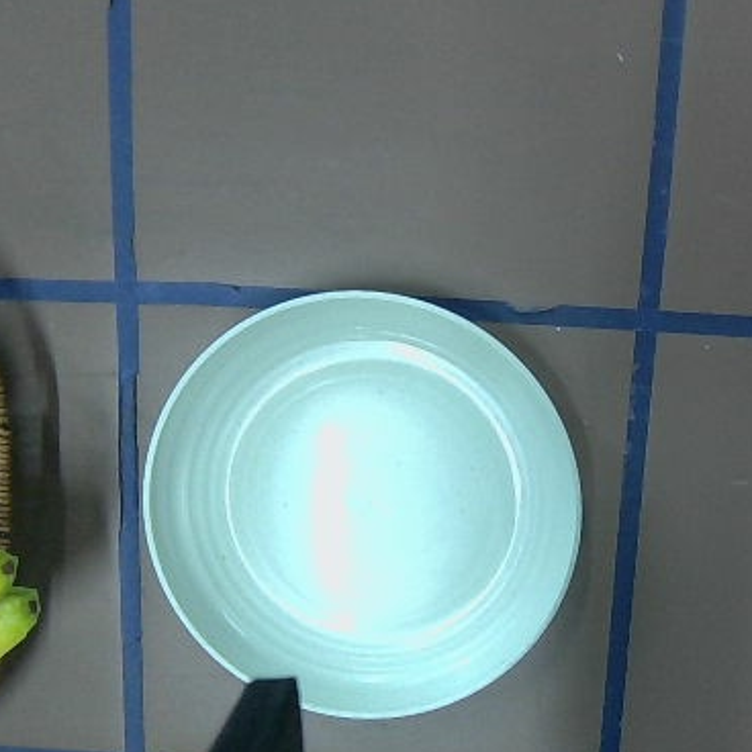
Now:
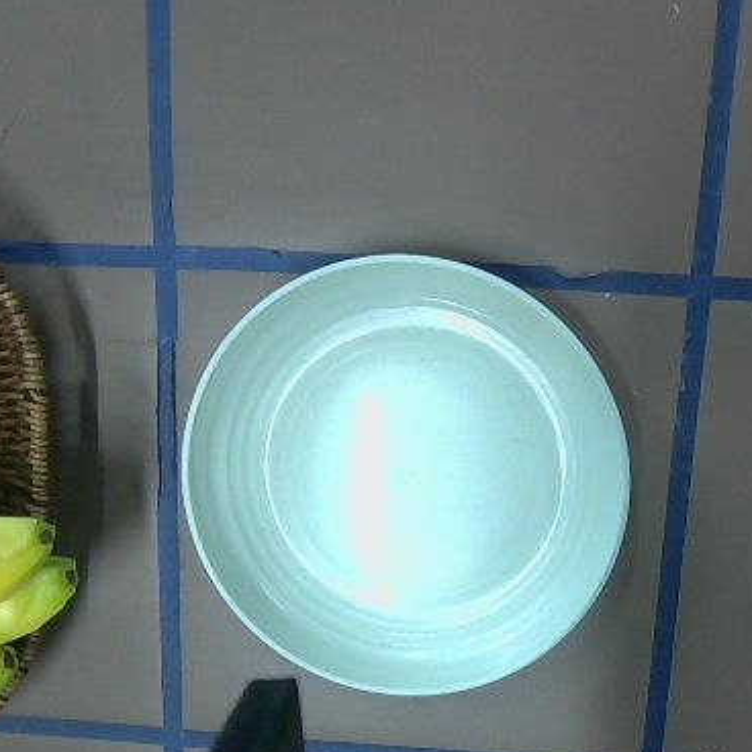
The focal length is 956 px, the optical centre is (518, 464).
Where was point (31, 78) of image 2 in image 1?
out of view
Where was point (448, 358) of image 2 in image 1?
[405, 390]
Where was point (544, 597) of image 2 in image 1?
[500, 621]
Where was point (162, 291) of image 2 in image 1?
[123, 325]
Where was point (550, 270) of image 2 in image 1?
[502, 305]
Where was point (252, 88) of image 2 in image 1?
[212, 130]
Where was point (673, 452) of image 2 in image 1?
[623, 479]
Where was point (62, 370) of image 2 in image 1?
[24, 403]
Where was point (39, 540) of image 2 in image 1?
[2, 571]
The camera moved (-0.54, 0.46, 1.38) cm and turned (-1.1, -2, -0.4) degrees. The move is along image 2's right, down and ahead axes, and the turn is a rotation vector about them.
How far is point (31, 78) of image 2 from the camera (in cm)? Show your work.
Same point in image 1: out of view, so can't triangulate
Estimated depth ≈ 41.1 cm
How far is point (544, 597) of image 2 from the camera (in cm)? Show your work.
Same point in image 1: (500, 621)
Lens distortion: small
With the camera's turn undone = (500, 621) rotated by (1.1, 2, 0.4) degrees = (532, 602)
Shift in x = 532 − 544 = -12 px
Pixels from centre = 532 − 518 = 14 px
Depth = (focal length × move right − pixels from centre × move ahead) ÷ shift = (956 × (-0.54) − 14 × 1.38) ÷ (-12) = (-516.24 − 19.32) ÷ (-12) = -535.56 ÷ (-12) = 44.6 cm
